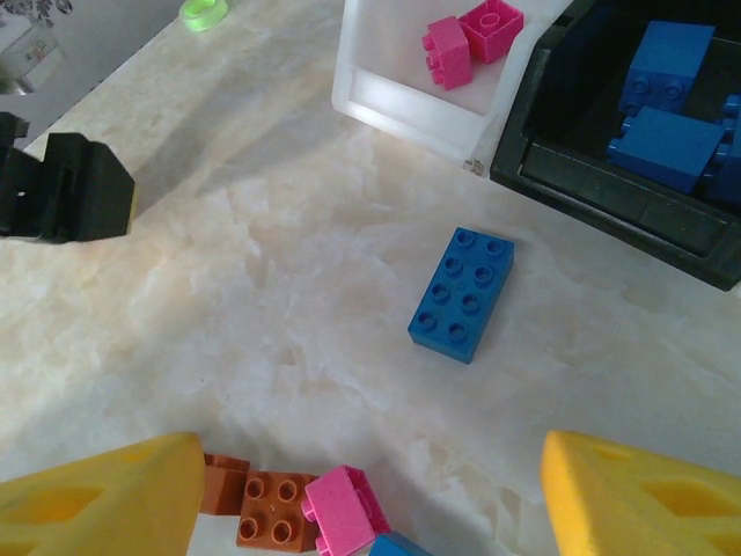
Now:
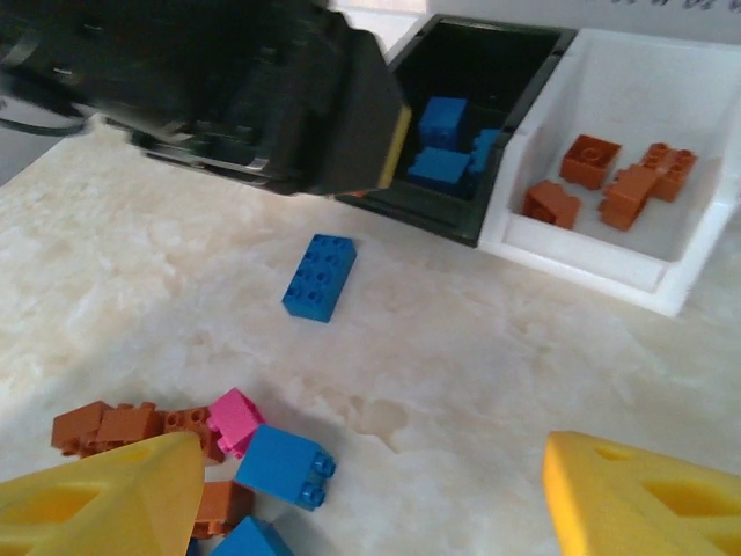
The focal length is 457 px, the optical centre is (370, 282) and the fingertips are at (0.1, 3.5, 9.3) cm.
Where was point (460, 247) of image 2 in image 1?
[695, 282]
